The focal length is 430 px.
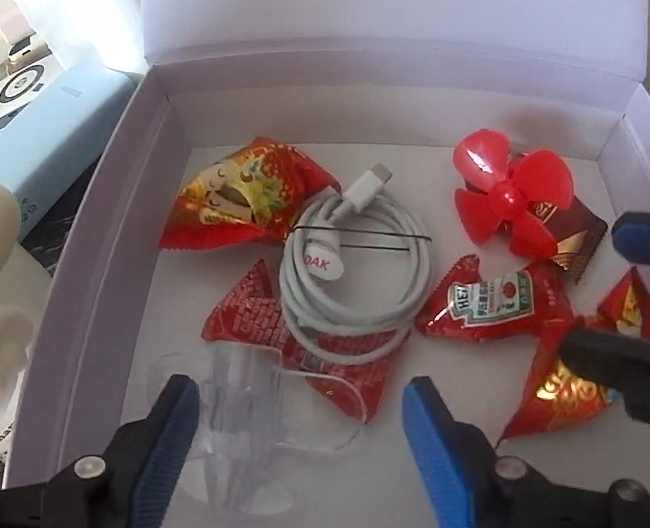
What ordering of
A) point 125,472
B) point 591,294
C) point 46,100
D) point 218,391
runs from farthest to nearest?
point 46,100, point 591,294, point 218,391, point 125,472

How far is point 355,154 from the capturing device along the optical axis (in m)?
0.198

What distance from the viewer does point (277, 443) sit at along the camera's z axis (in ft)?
0.459

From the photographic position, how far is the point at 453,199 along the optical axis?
0.599 feet

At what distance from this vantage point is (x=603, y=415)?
0.439 feet

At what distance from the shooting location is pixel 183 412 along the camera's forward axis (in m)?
0.102

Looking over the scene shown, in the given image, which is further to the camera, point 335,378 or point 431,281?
point 431,281

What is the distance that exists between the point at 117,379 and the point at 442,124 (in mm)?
173

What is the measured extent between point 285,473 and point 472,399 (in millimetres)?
70

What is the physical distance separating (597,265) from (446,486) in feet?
0.432

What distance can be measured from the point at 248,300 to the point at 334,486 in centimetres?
7.2

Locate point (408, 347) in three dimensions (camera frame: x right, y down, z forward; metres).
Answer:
(0.030, 0.030, 0.154)

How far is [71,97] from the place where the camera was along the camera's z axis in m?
0.206

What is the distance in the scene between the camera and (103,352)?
5.33 inches

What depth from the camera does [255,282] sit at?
6.05 inches

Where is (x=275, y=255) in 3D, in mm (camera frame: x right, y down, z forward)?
(-20, -4, 174)

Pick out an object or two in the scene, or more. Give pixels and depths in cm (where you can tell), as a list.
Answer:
- coiled white cable (359, 285)
- light blue box (49, 165): 18.8 cm
- ketchup sachet (493, 299): 14.2 cm
- brown chocolate packet (570, 236): 15.7 cm
- open white gift box (91, 264): 13.0 cm
- red fan (514, 200): 14.6 cm

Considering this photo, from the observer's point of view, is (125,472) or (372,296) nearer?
(125,472)
